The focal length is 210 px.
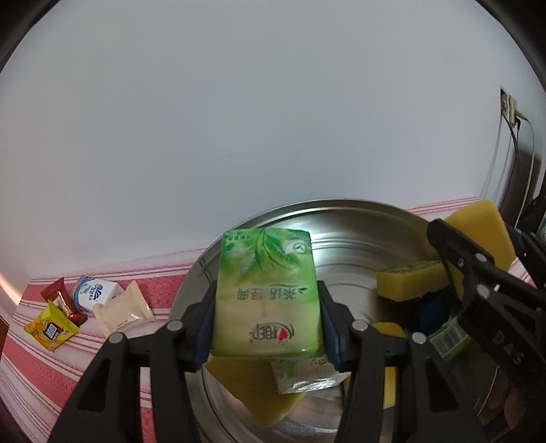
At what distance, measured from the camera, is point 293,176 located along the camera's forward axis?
26.7cm

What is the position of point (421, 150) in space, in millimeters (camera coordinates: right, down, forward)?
(248, -131, 255)

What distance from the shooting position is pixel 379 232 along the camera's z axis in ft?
0.73

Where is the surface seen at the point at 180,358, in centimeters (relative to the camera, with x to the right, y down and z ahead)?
(-3.3, 4.8, 6.3)

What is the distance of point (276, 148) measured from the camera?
0.789 ft

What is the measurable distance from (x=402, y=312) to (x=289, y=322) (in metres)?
0.17

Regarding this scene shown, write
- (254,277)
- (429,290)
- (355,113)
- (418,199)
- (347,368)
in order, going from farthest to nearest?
(418,199)
(355,113)
(429,290)
(254,277)
(347,368)

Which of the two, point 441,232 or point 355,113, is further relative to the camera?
point 355,113

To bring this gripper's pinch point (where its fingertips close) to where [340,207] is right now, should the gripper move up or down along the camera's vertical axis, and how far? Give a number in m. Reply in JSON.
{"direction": "up", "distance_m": 0.062}

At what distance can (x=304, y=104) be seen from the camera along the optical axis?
0.691 ft

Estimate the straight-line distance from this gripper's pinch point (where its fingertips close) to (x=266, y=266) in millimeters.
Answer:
29

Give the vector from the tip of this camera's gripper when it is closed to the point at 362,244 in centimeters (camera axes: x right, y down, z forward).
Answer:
(11.0, -1.9, 9.7)

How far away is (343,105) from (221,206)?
210 mm

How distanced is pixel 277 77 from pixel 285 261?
8.00 inches

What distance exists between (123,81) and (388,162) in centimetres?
37.9

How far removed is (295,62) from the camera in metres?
0.18

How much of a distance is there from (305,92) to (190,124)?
0.14 meters

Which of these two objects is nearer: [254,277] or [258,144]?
[254,277]

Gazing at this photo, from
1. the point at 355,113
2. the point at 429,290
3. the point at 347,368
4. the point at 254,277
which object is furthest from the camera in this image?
the point at 355,113

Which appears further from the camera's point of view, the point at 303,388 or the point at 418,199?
the point at 418,199

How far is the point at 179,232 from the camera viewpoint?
0.29 metres

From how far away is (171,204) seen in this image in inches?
10.48

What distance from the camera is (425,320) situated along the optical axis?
0.15 meters

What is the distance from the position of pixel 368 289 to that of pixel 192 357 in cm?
19.8

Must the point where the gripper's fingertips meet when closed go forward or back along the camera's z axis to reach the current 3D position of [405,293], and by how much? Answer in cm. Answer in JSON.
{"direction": "forward", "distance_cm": 3.0}

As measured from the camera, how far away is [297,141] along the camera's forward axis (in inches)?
9.41

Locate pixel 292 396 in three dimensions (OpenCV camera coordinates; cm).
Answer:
(1.6, 11.5, 11.0)
